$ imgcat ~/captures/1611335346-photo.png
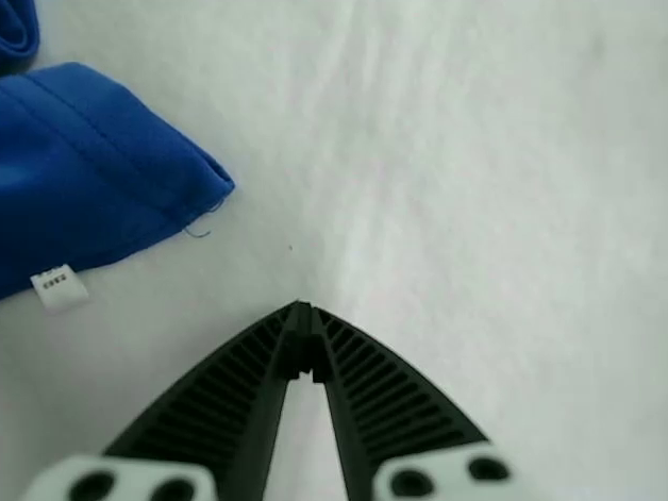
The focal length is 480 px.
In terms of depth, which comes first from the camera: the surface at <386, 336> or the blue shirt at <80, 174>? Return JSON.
{"value": "blue shirt at <80, 174>"}
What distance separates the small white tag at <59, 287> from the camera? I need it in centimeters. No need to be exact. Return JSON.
{"value_cm": 14}
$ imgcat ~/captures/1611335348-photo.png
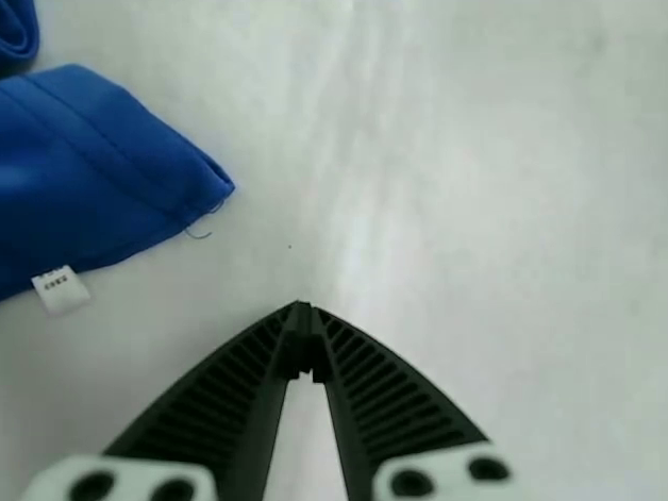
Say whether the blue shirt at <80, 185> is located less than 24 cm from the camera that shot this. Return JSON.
{"value": true}
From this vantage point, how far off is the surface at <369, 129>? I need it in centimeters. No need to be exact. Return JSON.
{"value_cm": 13}
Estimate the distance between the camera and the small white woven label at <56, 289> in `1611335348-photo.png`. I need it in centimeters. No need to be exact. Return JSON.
{"value_cm": 14}
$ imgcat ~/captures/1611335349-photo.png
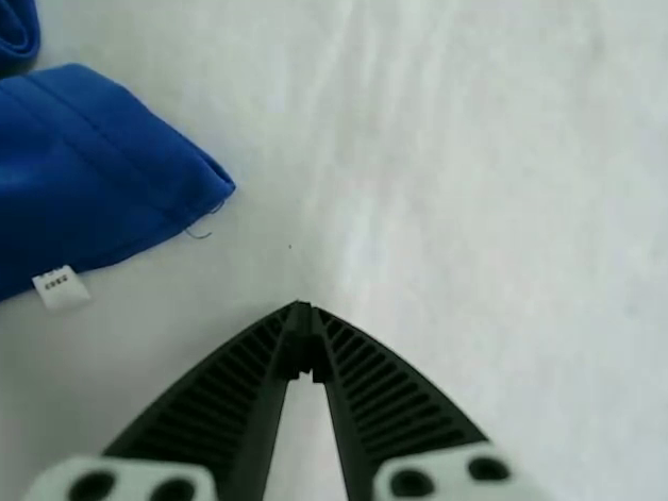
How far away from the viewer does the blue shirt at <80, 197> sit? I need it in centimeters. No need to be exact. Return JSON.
{"value_cm": 11}
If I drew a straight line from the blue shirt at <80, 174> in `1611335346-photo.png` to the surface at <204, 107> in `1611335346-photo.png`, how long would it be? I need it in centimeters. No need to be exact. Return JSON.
{"value_cm": 4}
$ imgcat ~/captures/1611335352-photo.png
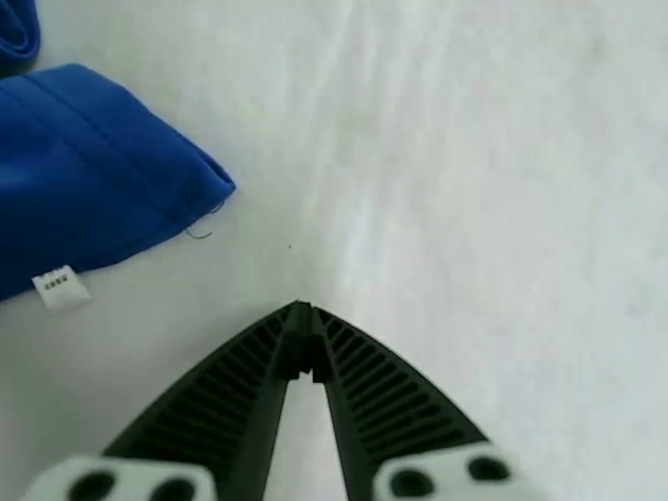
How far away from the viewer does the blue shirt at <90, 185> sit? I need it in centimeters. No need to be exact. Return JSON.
{"value_cm": 11}
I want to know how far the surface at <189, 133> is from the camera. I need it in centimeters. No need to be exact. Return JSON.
{"value_cm": 14}
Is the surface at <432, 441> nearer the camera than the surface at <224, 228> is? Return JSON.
{"value": true}
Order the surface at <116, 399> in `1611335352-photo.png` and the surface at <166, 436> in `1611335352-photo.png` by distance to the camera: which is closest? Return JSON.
{"value": "surface at <166, 436> in `1611335352-photo.png`"}
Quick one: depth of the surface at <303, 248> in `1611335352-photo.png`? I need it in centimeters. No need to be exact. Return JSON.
{"value_cm": 14}
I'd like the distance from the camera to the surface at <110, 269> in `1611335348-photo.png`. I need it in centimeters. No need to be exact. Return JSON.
{"value_cm": 14}
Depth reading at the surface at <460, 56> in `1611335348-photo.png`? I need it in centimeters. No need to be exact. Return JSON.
{"value_cm": 12}
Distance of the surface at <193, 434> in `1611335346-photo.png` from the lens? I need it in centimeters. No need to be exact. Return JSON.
{"value_cm": 8}
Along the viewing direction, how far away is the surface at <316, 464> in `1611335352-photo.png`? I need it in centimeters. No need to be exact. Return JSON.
{"value_cm": 14}
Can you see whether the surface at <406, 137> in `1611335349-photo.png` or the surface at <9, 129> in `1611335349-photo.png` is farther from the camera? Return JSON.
{"value": "surface at <406, 137> in `1611335349-photo.png`"}
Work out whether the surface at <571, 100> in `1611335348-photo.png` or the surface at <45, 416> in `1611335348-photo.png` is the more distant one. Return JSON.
{"value": "surface at <45, 416> in `1611335348-photo.png`"}
